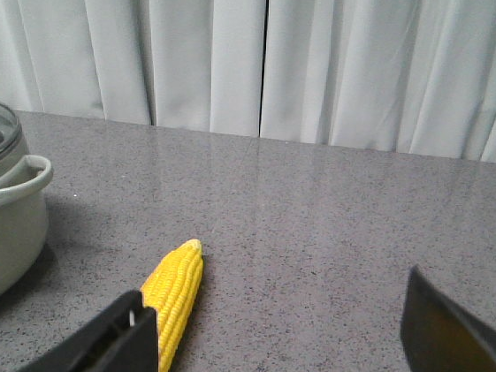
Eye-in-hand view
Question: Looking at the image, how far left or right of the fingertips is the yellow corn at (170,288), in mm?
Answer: left 88 mm

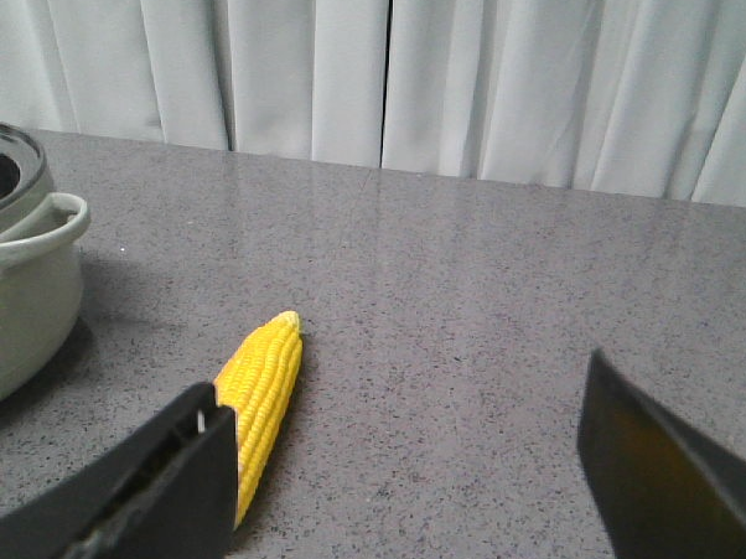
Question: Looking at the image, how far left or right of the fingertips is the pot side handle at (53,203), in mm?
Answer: left 219 mm

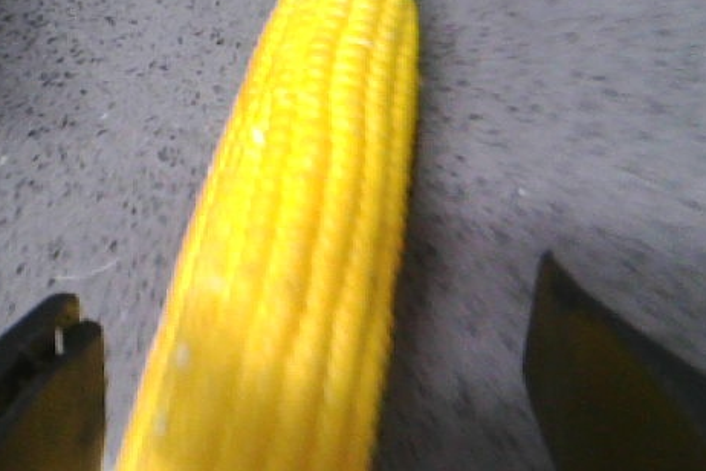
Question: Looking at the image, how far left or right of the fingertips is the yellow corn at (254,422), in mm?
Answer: left 11 mm

